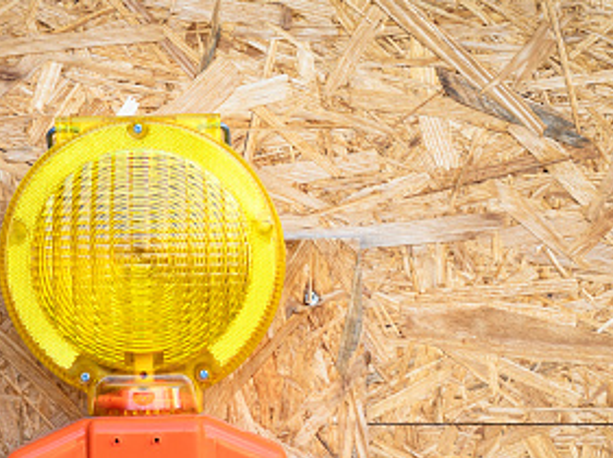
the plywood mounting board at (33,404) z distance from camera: 955 mm
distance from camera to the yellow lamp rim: 876 mm
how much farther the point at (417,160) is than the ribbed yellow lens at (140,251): 151 mm
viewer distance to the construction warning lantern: 875 mm
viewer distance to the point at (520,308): 986 mm
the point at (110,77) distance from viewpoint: 981 mm
